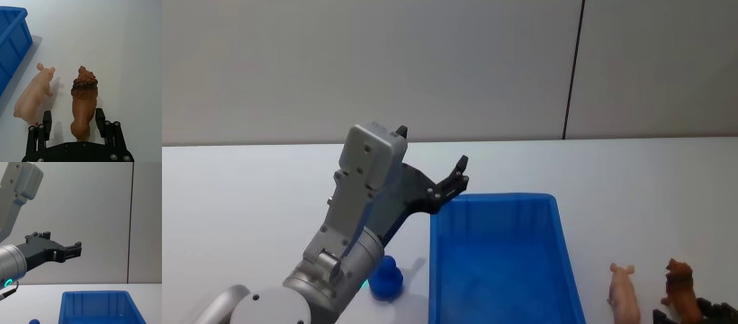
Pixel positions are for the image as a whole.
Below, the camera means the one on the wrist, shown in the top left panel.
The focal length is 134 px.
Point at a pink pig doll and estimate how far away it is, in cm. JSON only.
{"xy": [34, 97], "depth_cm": 17.4}
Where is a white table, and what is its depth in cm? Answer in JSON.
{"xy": [124, 50], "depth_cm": 26.6}
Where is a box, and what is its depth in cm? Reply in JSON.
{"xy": [2, 57], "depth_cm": 21.7}
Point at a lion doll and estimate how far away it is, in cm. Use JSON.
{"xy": [84, 96], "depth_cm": 16.5}
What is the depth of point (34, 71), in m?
0.259
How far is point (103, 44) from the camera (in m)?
0.283
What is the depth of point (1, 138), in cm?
19.3
